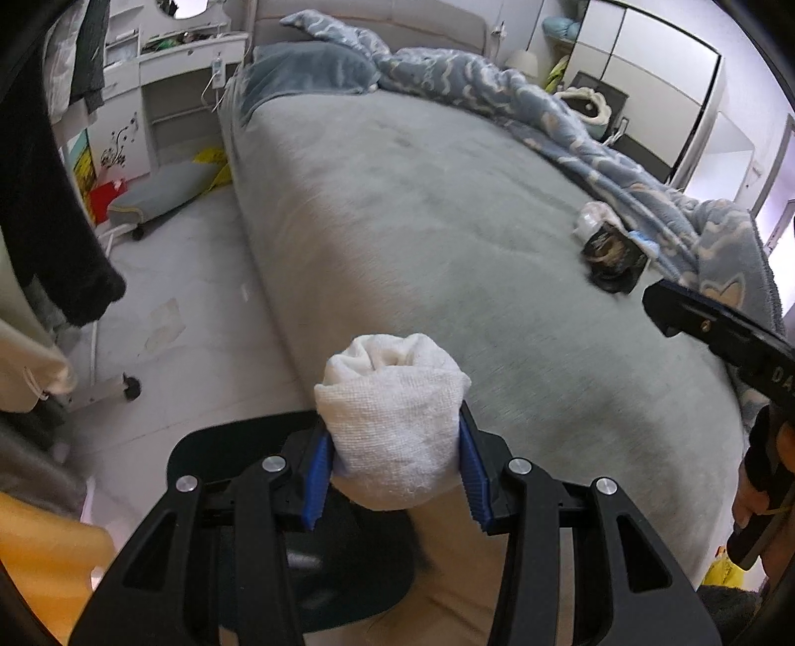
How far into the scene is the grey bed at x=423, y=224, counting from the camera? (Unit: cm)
Around 26 centimetres.
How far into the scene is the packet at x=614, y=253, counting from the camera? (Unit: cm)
Around 25 centimetres.
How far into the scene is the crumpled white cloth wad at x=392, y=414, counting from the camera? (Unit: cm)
Around 10 centimetres.
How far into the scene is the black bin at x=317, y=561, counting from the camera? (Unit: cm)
Around 38 centimetres.
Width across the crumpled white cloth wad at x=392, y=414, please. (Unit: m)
It's about 0.05 metres across.
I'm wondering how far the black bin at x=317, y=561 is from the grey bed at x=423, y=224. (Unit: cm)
Straight line: 51 centimetres.
